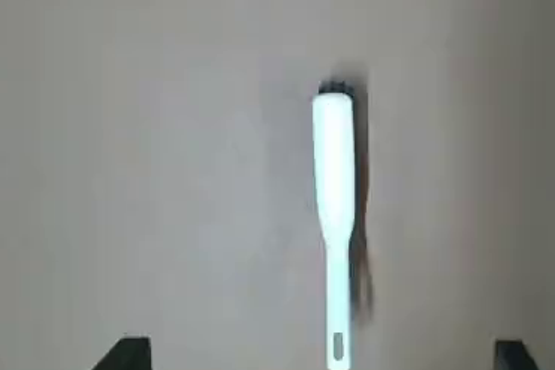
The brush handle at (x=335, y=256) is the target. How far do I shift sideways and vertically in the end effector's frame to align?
0.8 in to the left / 3.9 in down.

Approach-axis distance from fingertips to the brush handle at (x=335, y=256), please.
16.4 in.

